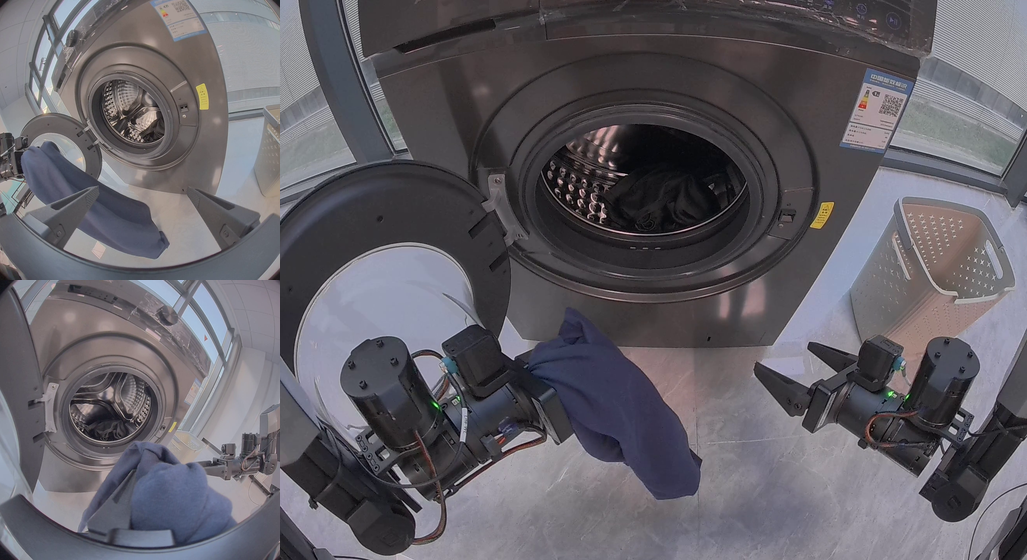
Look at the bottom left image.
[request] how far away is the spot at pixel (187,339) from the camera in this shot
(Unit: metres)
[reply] 0.213
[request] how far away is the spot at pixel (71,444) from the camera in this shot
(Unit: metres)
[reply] 0.249
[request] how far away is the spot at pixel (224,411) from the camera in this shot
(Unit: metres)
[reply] 1.720
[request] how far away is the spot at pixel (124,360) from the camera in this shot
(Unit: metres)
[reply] 0.201
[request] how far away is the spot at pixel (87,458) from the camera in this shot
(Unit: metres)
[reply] 0.296
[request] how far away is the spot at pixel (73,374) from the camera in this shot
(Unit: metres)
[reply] 0.172
